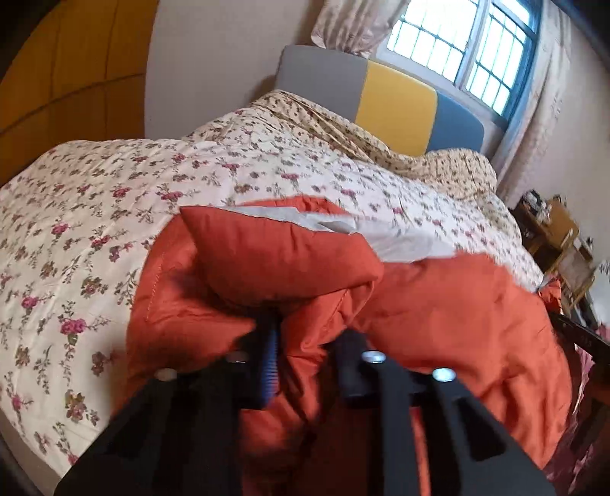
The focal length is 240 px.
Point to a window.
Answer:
(465, 46)

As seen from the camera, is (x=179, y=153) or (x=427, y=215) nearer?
(x=179, y=153)

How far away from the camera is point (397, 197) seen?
1.465ft

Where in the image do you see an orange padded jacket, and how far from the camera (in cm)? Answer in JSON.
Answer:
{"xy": [439, 305], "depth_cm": 12.3}

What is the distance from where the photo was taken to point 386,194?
17.47 inches

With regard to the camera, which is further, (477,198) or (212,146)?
(477,198)

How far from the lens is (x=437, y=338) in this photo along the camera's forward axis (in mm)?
108

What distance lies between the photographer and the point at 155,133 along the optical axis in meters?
1.260

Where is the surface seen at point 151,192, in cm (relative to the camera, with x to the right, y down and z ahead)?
(-21.7, -8.8, 27.0)

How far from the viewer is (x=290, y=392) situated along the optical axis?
8.2 cm

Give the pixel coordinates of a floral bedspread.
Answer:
(95,214)

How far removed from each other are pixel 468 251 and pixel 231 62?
145.7 centimetres

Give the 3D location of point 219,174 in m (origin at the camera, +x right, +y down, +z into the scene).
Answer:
(-0.137, -0.128, 0.338)

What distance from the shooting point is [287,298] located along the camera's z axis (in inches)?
3.93

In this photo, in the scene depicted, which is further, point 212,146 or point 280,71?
point 280,71

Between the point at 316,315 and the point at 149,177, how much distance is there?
1.151 ft

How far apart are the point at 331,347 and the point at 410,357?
0.151ft

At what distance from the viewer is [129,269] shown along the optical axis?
0.184 metres

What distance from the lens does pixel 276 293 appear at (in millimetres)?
99
